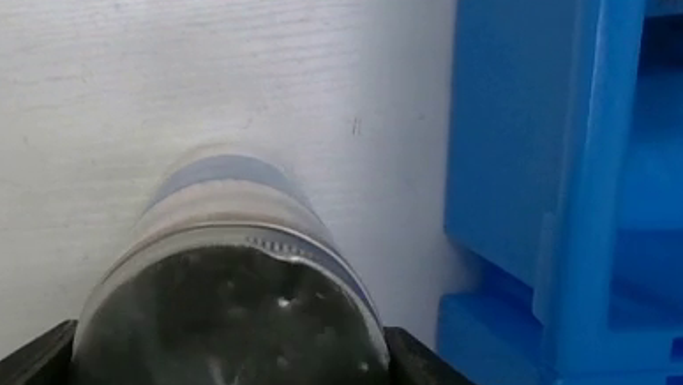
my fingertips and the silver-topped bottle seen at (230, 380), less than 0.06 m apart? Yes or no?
yes
